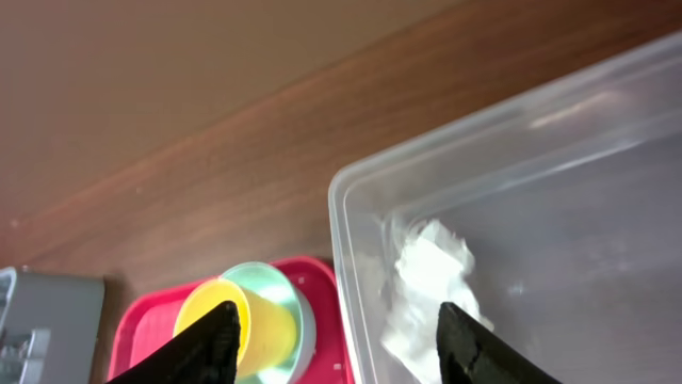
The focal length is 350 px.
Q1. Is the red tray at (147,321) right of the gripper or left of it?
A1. Left

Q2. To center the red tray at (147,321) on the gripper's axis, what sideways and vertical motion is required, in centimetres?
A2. Left 23.0 centimetres and down 24.2 centimetres

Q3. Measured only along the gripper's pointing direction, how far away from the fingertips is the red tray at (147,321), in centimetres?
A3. Roughly 23.5 centimetres

